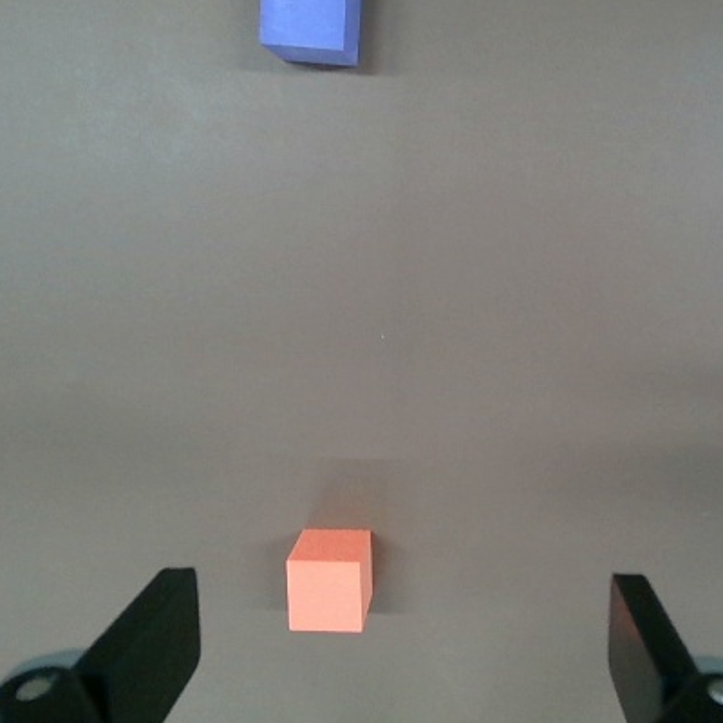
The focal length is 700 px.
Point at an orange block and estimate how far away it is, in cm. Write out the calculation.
Position in the image: (329, 582)
Opposite edges: (329, 528), (329, 631)
Apparent span = 631 − 528 = 103 px
Physical span ≈ 8.4 cm
Depth = focal length × physical span ÷ apparent span = 700 × 8.4 ÷ 103 = 57.1 cm
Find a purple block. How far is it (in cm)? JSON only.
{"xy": [306, 8], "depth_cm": 48.0}
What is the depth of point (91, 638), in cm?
64.1
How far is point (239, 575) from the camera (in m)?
0.628
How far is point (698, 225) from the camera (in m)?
0.564
